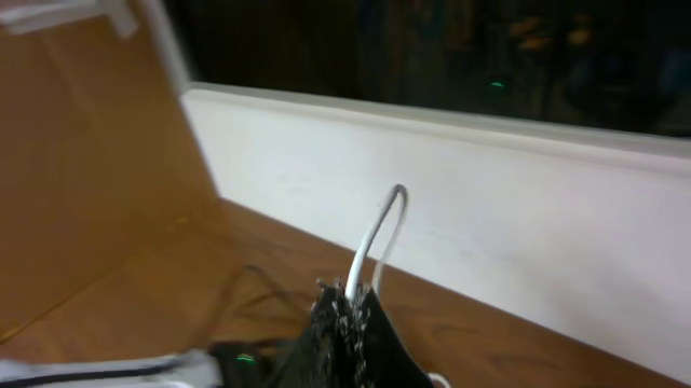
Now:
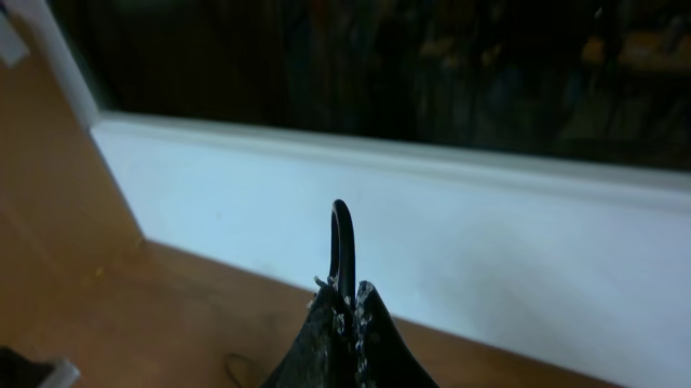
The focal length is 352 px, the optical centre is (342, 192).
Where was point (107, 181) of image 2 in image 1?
[192, 142]
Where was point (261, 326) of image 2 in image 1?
[315, 278]
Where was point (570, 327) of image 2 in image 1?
[624, 309]
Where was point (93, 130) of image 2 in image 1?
[182, 97]
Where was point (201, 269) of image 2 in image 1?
[266, 226]
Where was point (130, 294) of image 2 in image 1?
[206, 241]
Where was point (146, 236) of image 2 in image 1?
[221, 195]
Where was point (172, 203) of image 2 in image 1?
[244, 163]
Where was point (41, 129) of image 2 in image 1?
[144, 94]
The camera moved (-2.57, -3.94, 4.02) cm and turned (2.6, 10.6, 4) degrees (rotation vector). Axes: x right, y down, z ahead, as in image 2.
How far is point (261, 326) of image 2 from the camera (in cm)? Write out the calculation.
In image 1: (315, 278)
Lens distortion: small
With the camera's turn undone = (315, 278) rotated by (-2.6, -10.6, -4) degrees = (254, 302)
Shift in y = 302 − 326 = -24 px
Pixels from centre = 302 − 192 = 110 px
Depth = (focal length × move down − pixels from centre × move ahead) ÷ shift = (352 × (-3.94) − 110 × 4.02) ÷ (-24) = (-1386.88 − 442.2) ÷ (-24) = -1829.08 ÷ (-24) = 76.2 cm
